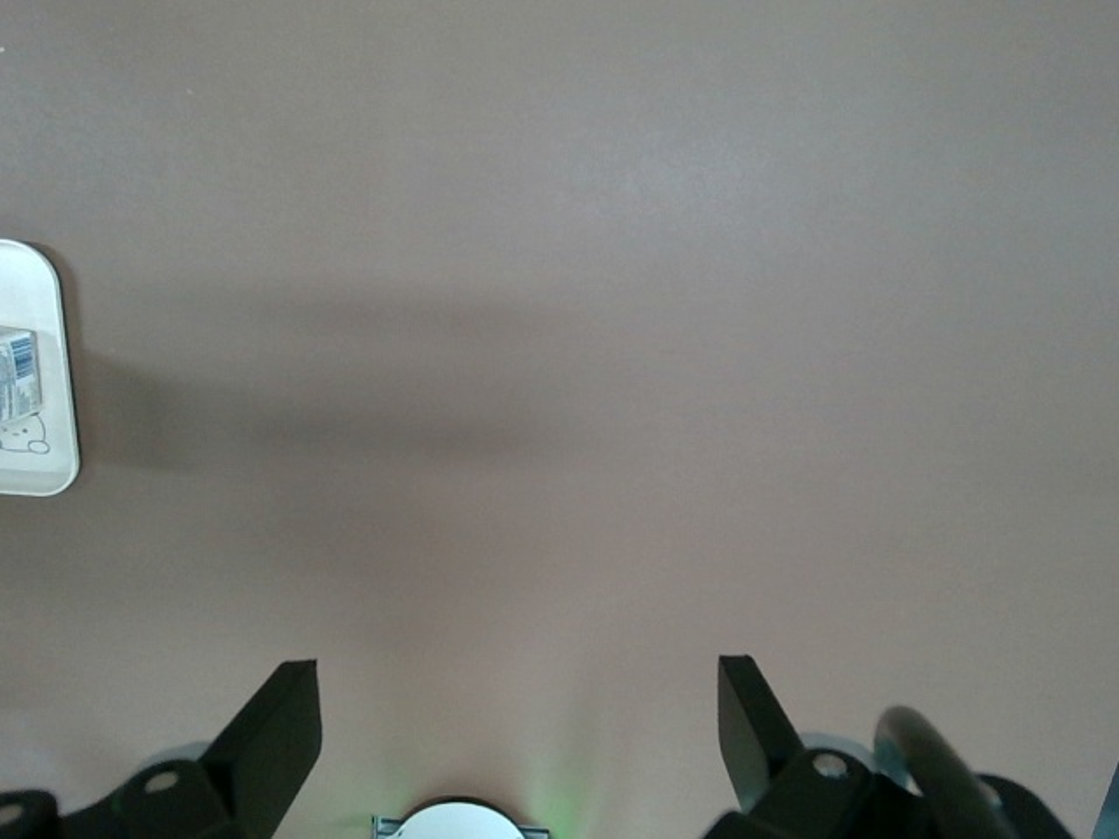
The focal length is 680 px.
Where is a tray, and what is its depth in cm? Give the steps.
Position in the image: (42, 455)
Endpoints: (40, 254), (40, 495)
Size in the image = 495 - 254 = 241 px
True size ~ 21.2 cm
Distance from the camera = focal length * true size / size in the image = 680 * 21.2 / 241 = 59.8 cm
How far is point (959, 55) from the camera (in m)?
0.516
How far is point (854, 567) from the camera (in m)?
0.633
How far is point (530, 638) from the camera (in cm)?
65.1
